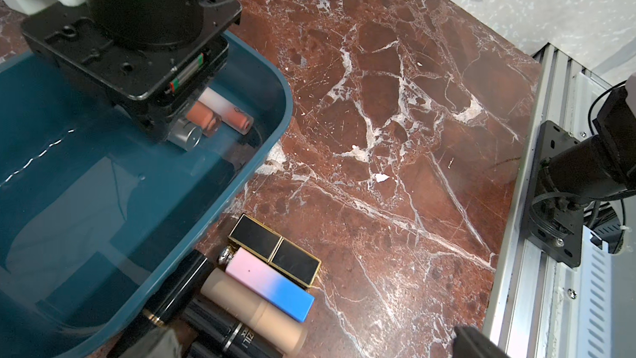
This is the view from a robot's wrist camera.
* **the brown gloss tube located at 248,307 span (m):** 0.083
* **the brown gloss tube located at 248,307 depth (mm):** 210
